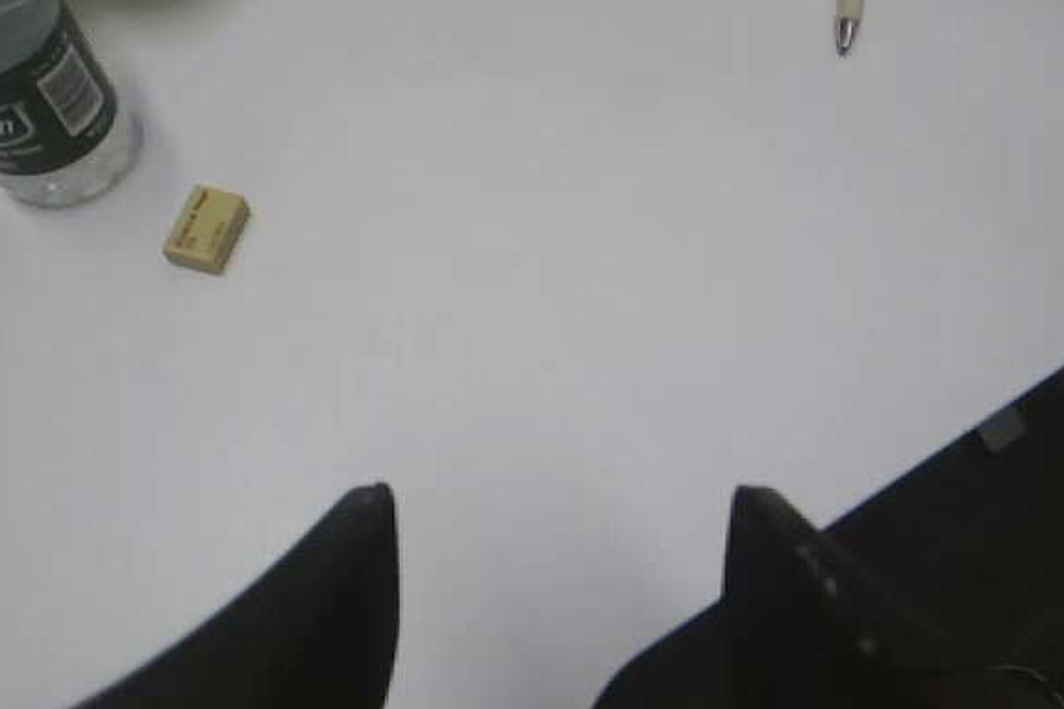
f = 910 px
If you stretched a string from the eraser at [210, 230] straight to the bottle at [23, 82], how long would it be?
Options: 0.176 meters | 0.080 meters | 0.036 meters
0.080 meters
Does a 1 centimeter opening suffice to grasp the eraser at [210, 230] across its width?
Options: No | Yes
No
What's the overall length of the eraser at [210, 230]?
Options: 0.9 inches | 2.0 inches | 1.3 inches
1.3 inches
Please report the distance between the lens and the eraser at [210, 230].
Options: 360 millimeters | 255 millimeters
360 millimeters
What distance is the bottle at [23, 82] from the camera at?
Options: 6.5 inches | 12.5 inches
12.5 inches
